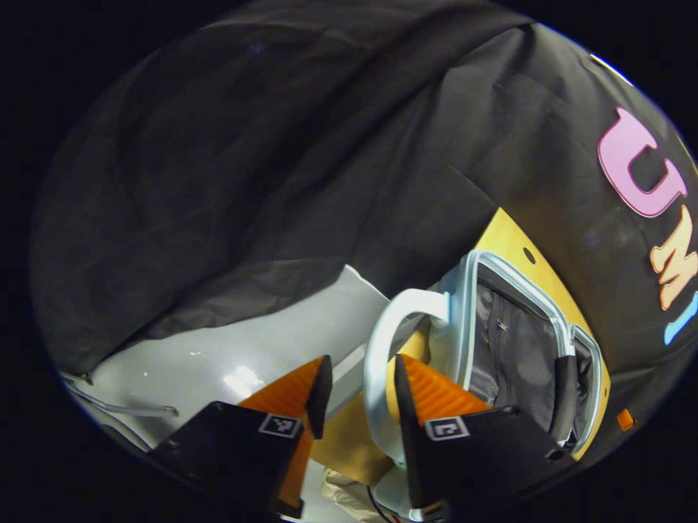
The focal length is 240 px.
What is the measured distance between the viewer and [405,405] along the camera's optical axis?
8.1 centimetres

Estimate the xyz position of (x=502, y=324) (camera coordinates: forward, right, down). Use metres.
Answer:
(0.195, 0.158, 0.074)

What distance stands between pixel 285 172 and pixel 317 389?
1.430 feet

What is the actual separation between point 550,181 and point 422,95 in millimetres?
421

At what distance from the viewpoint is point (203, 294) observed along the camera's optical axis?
592 millimetres

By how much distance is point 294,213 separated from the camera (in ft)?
1.815

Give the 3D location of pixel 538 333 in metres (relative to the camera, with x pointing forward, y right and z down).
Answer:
(0.202, 0.229, 0.101)

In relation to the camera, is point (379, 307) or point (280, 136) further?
point (379, 307)

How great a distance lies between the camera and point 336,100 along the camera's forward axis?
12.29 inches

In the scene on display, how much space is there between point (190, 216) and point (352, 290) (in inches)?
32.14

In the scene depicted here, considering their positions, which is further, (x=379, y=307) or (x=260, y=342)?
(x=379, y=307)

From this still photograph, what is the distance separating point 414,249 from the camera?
0.831 metres

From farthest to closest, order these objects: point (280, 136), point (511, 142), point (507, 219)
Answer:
point (507, 219) → point (511, 142) → point (280, 136)

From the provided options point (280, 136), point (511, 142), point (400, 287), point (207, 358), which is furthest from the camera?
point (400, 287)

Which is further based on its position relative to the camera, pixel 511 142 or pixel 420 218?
pixel 420 218

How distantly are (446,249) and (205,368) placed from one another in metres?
0.969

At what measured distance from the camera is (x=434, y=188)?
0.641 m

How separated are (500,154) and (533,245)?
31.0cm

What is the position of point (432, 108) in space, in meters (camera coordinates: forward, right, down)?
(0.458, 0.206, -0.460)

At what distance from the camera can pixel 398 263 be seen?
0.923 metres

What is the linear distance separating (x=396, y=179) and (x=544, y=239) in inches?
19.77

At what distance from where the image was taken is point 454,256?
29.52 inches

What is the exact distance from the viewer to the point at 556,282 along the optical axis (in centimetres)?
45.4
